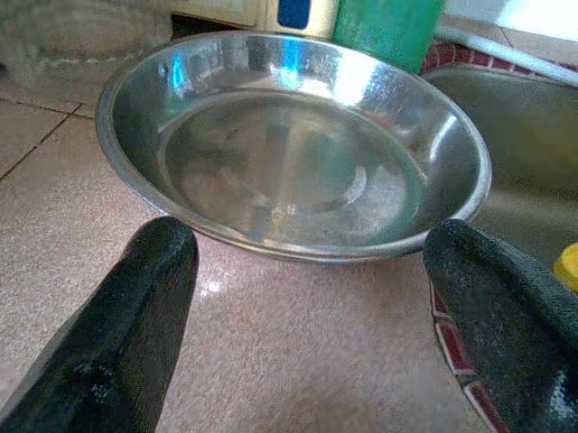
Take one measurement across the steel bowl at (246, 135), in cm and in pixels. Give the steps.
True size ~ 15.6 cm
Opposite edges: (101, 97), (484, 198)
Size in pixels = sqrt((484 - 101)**2 + (198 - 97)**2) = 396 px
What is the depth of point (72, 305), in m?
0.124
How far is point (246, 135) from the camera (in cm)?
19.2
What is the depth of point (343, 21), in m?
0.214
